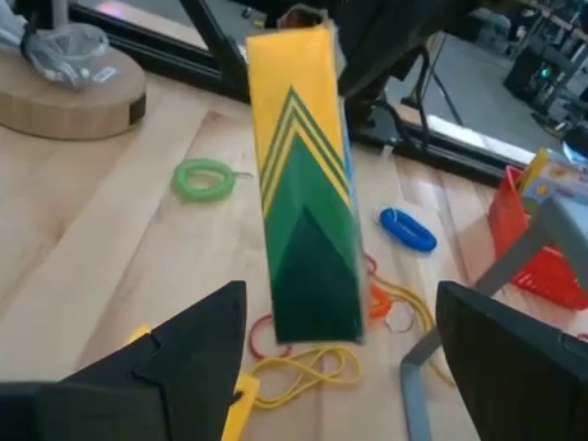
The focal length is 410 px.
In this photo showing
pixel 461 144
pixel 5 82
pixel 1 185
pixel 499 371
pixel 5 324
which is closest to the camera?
pixel 499 371

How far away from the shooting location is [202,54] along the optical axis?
0.512 metres

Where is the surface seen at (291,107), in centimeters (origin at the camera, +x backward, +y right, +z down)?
(-12.3, -0.1, -3.3)

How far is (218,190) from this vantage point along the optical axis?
355 mm

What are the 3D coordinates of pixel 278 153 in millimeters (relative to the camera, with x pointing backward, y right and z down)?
(-124, -4, -20)

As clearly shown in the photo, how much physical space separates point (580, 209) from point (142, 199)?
288 millimetres

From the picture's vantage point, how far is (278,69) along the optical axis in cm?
12.4

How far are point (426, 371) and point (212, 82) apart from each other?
0.383 metres

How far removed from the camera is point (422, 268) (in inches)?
14.82

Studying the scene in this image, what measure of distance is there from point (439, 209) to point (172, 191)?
29.2 cm

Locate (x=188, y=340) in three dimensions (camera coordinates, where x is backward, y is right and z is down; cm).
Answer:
(-7.1, -1.8, 2.1)

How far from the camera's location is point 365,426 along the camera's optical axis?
244mm

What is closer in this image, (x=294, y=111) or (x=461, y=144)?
(x=294, y=111)

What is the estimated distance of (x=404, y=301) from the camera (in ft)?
1.098

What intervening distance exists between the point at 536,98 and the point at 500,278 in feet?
15.444

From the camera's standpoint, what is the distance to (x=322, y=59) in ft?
0.399

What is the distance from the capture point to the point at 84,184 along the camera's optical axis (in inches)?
12.60

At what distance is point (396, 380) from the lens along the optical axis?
0.275m

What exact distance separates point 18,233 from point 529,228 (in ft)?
0.995

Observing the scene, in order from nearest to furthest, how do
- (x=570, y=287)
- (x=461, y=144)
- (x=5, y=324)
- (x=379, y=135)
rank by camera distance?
1. (x=5, y=324)
2. (x=570, y=287)
3. (x=379, y=135)
4. (x=461, y=144)

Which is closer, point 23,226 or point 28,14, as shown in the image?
point 23,226

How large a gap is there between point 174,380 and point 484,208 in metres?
0.510

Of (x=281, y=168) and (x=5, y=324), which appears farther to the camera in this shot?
(x=5, y=324)
